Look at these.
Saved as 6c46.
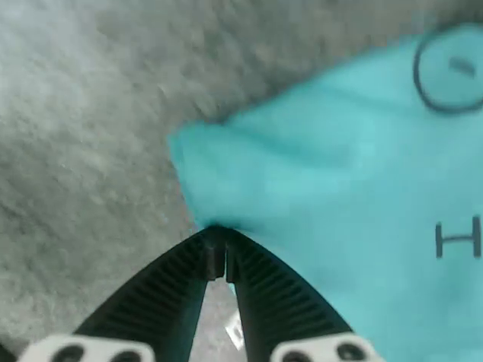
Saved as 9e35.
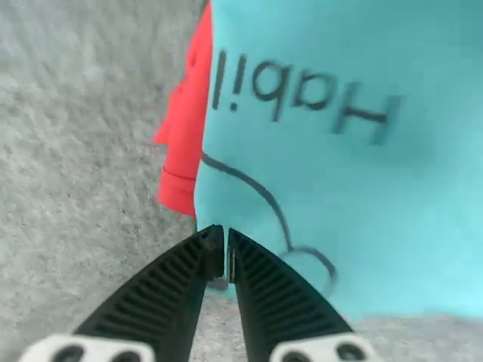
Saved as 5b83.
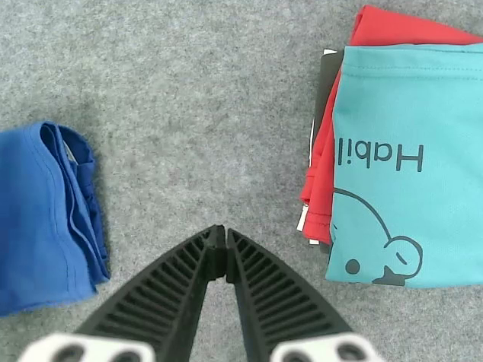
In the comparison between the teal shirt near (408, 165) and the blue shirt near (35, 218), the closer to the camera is the teal shirt.
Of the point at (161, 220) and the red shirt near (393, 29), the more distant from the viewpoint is the point at (161, 220).
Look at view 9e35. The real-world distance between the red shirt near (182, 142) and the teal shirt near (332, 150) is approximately 57mm.
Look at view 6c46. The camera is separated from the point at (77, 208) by 163mm.
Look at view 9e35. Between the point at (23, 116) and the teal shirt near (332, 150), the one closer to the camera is the teal shirt near (332, 150).
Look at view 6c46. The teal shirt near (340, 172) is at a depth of 127mm.
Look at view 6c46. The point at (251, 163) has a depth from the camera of 127mm.
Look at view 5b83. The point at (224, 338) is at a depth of 295mm.
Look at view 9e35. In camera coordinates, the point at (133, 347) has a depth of 73mm.
